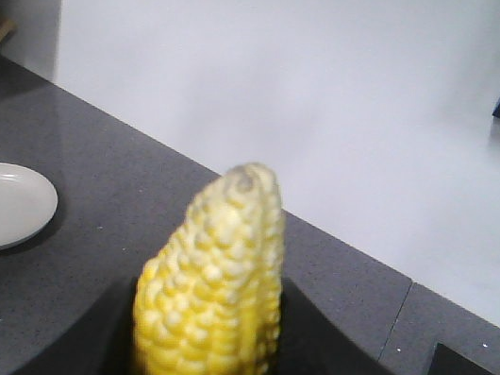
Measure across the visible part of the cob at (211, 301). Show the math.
Physical span ≈ 3.1 cm
Opposite edges: (137, 294), (279, 309)
Span in the image = √((279 - 137)² + (309 - 294)²) = 143 px
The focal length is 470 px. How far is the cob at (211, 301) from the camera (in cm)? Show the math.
Distance from the camera = focal length × physical span / span in the image = 470 × 3.1 / 143 = 10.2 cm
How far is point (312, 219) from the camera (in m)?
0.85
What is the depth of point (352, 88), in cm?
71.6
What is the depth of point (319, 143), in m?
0.78
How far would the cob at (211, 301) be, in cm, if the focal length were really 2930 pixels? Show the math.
Distance from the camera = focal length × physical span / span in the image = 2930 × 3.1 / 143 = 63.5 cm
